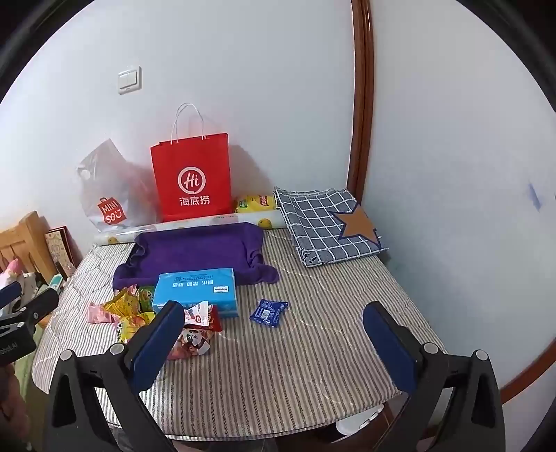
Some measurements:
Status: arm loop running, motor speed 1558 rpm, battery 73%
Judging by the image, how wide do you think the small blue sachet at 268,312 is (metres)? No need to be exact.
The span of the small blue sachet at 268,312 from edge to edge is 0.05 m.
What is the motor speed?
The motor speed is 1558 rpm.
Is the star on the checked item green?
No, it's brown.
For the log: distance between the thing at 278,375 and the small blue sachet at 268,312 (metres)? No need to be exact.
The thing at 278,375 and the small blue sachet at 268,312 sit about 0.12 m from each other.
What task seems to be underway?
Sorting or packing snacks
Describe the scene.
A table with a striped cover stands against a pale wall, with colourful snack packets, a light blue box and a purple cloth item on it. Shopping bags and a dark checked item with a brown star sit toward the back. Black gripper fingers show at the lower edges, and part of a person is visible at the left.
